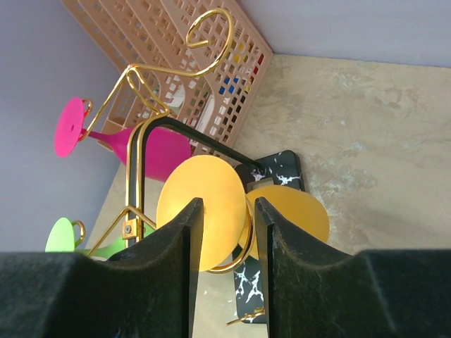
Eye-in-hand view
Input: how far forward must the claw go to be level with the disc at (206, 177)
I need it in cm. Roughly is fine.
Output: 3
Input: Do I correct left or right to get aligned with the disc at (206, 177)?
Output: left
